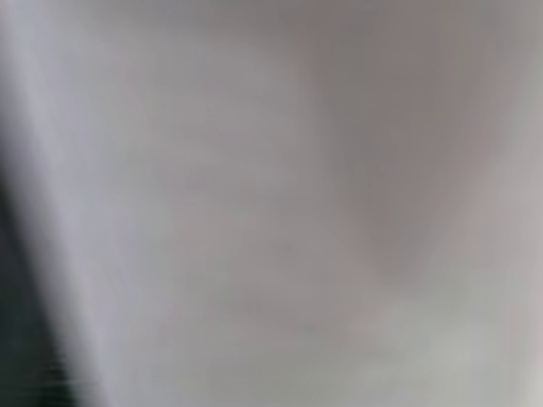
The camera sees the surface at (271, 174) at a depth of 5.9 centimetres.
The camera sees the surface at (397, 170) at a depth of 5.8 centimetres.
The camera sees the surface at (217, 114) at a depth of 5.7 centimetres.
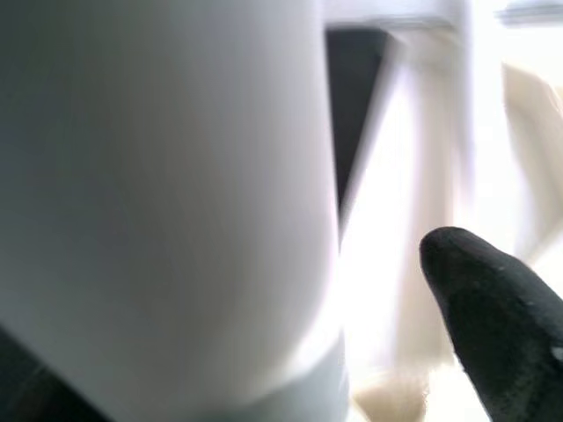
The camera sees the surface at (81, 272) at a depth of 9.2 centimetres.
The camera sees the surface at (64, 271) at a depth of 9.0 centimetres.
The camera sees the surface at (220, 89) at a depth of 10.4 centimetres.
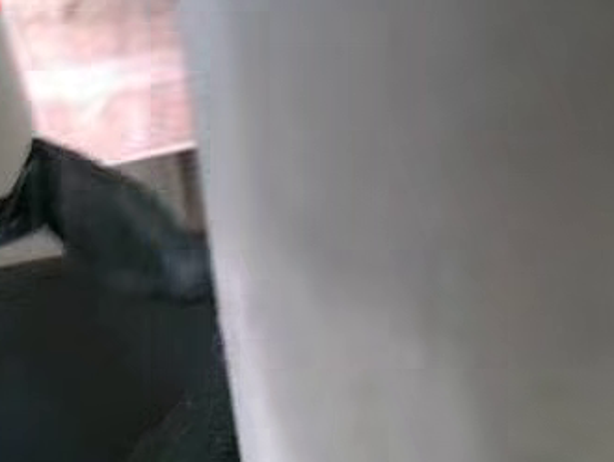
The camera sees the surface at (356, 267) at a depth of 5.2 centimetres.
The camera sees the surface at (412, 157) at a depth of 4.7 centimetres.
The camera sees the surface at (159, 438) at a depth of 7.3 centimetres.
